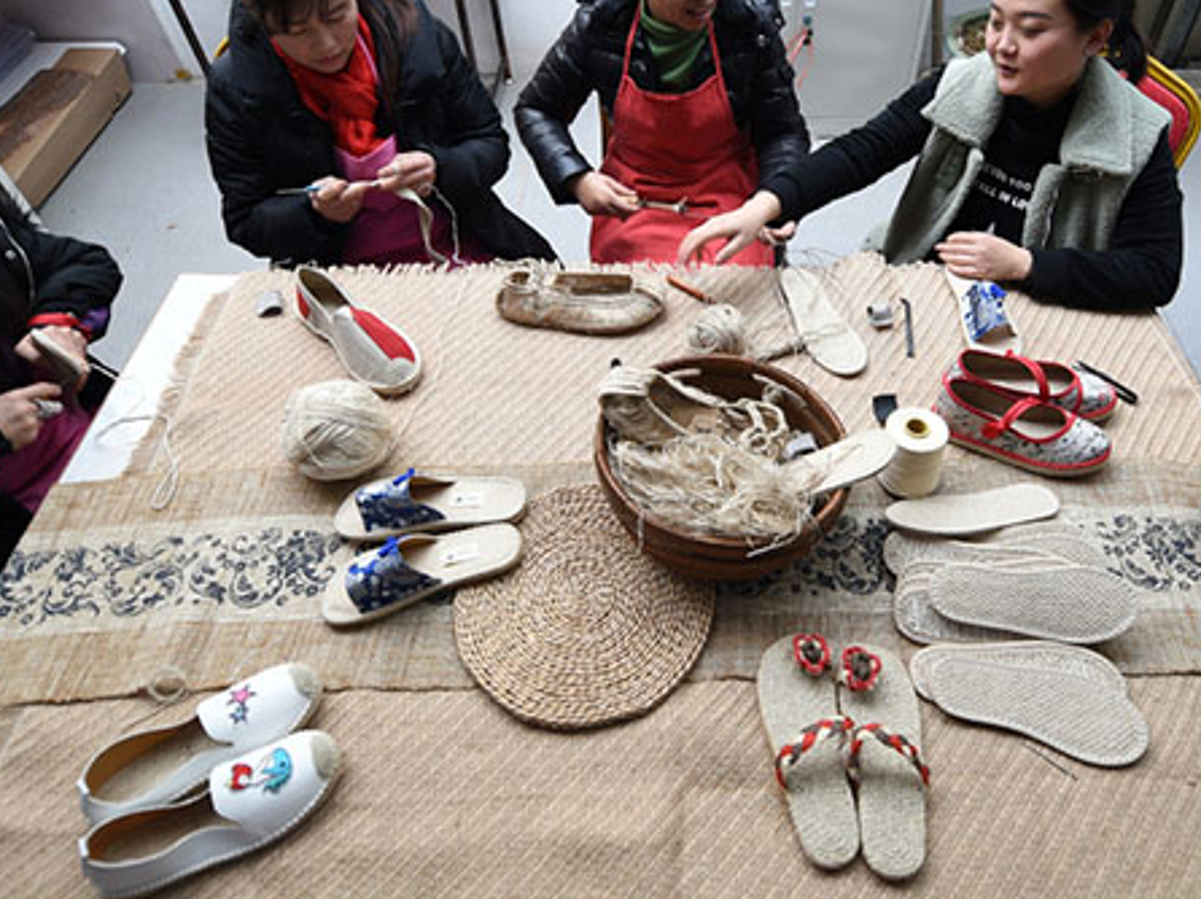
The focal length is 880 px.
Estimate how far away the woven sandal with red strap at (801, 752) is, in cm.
95.3
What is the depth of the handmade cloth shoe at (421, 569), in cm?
109.2
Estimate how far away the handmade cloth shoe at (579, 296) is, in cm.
146.1
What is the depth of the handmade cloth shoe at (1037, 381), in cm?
130.0
